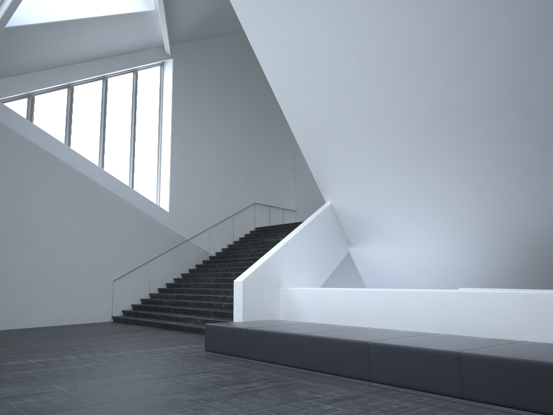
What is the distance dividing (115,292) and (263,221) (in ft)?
28.2

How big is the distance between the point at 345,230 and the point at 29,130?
10.2m

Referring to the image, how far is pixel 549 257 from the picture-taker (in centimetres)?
1195

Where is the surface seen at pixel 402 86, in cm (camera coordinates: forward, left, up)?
(1075, -259, 248)

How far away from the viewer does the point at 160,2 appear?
15794mm

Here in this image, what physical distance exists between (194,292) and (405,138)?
26.9 feet

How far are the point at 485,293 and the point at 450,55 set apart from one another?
4.22 m

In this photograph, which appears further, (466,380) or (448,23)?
(448,23)

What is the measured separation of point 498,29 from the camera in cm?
839

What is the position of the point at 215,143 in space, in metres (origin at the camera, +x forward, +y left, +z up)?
(21.38, 2.50, 2.61)

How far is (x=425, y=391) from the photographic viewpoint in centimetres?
539

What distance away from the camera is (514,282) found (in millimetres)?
13621

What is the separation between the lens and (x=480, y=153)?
1080 centimetres

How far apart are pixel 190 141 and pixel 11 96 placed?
6913 mm

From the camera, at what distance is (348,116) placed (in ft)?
41.7

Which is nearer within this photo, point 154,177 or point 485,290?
point 485,290

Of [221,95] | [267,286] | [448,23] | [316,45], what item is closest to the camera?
[448,23]

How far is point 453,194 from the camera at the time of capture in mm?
12424

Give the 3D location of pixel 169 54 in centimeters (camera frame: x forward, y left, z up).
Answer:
(1942, 398, 570)

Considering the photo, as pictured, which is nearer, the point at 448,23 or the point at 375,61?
the point at 448,23

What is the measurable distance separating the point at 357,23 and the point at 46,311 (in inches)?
445

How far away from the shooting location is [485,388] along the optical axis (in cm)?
489

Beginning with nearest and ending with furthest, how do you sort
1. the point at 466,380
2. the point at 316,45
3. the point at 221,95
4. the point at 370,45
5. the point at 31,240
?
the point at 466,380, the point at 370,45, the point at 316,45, the point at 31,240, the point at 221,95
